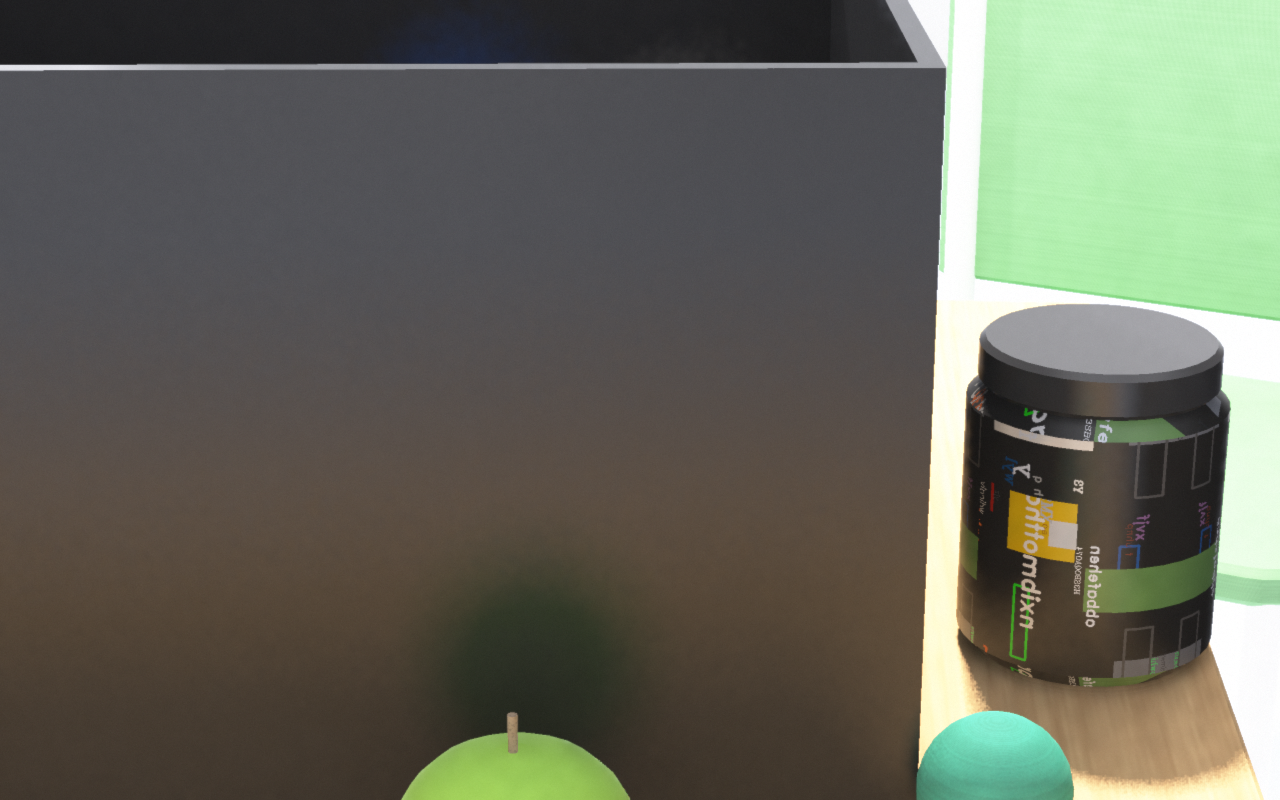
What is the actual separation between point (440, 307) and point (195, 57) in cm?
31.5

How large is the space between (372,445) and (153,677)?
0.302ft

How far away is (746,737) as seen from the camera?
663mm

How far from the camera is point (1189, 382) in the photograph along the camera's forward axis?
0.74 m

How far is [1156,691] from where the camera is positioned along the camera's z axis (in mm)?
763

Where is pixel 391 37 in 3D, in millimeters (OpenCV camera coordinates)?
(-92, -135, 893)

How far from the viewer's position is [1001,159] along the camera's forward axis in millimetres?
2125

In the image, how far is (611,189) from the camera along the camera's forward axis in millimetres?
611

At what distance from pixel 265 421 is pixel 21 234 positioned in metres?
0.08

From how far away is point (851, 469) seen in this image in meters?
0.64

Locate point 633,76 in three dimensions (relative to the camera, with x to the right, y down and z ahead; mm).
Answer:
(-2, -81, 601)

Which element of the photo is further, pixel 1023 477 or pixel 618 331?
pixel 1023 477

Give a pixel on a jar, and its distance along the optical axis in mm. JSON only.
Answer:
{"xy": [1092, 493], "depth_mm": 738}

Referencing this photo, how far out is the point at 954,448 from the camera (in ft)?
3.17

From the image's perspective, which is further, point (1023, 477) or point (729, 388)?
point (1023, 477)

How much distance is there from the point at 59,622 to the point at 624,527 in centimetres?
15.5

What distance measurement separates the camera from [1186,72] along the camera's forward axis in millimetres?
2024
